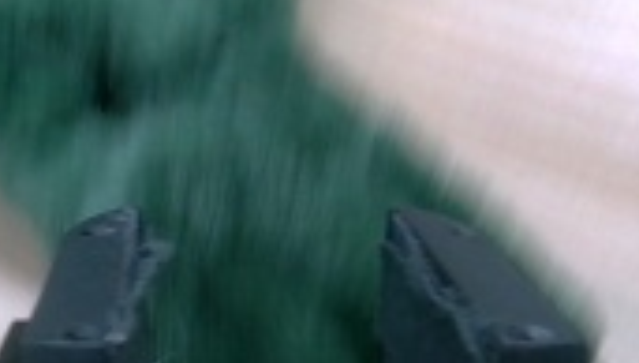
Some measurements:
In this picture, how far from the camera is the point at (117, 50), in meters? About 0.156 m from the camera.
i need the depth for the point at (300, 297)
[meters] About 0.114 m from the camera.
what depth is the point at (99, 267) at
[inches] 3.2 in or so.
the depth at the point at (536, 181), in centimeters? Roughly 14.9 cm.
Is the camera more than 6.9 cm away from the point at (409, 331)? Yes
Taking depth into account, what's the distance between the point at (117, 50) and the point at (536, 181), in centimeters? Roughly 8.1 cm in a straight line.
